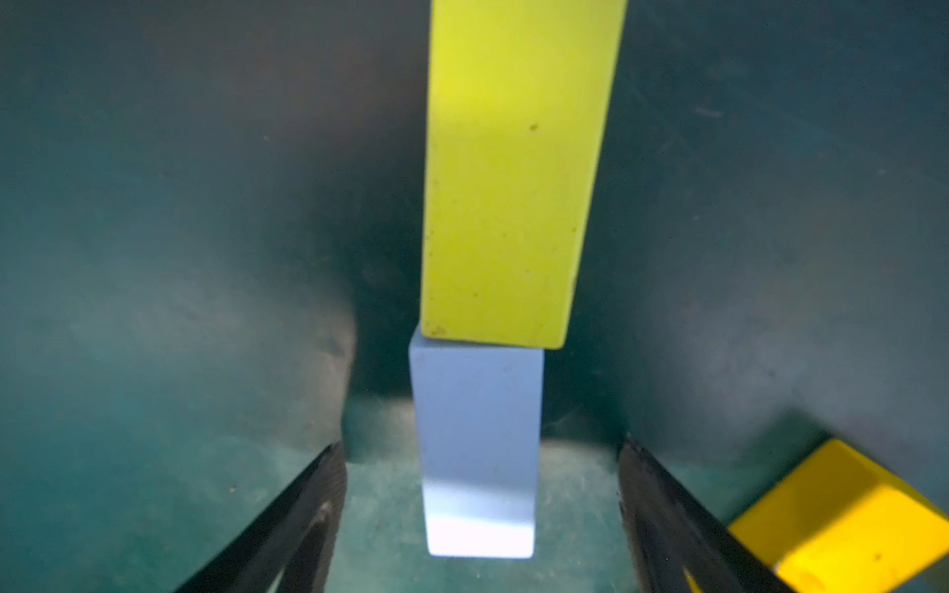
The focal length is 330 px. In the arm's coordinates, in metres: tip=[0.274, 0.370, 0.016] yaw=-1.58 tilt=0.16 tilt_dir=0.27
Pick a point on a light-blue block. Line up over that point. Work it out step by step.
Light-blue block: at (478, 450)
Spot straight below the gripper: (475, 474)
Error right in the image ≈ 0.002 m
Error up in the image ≈ 0.019 m
Image right, in the arm's axes = (cos(yaw), sin(yaw)) = (cos(-1.58), sin(-1.58)) = (-0.009, -1.000)
Image up, in the arm's axes = (-sin(yaw), cos(yaw)) = (1.000, -0.009)
Move = error right · image right + error up · image up = 0.002 · (-0.009, -1.000) + 0.019 · (1.000, -0.009) = (0.019, -0.002) m
Goal = tip + move = (0.274, 0.370) + (0.019, -0.002) = (0.293, 0.368) m
Length of the move = √(0.019² + (-0.002)²) = 0.019 m
Lined up already (within 0.02 m)? 0.019 < 0.02, so yes
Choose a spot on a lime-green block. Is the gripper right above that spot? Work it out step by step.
Lime-green block: at (507, 179)
Spot straight below the gripper: (475, 474)
Error right in the image ≈ 0.006 m
Error up in the image ≈ 0.076 m
Image right, in the arm's axes = (cos(yaw), sin(yaw)) = (cos(-1.58), sin(-1.58)) = (-0.009, -1.000)
Image up, in the arm's axes = (-sin(yaw), cos(yaw)) = (1.000, -0.009)
Move = error right · image right + error up · image up = 0.006 · (-0.009, -1.000) + 0.076 · (1.000, -0.009) = (0.076, -0.007) m
Goal = tip + move = (0.274, 0.370) + (0.076, -0.007) = (0.350, 0.363) m
Length of the move = √(0.076² + (-0.007)²) = 0.076 m
Lined up (within 0.02 m)? 0.076 ≥ 0.02, so no
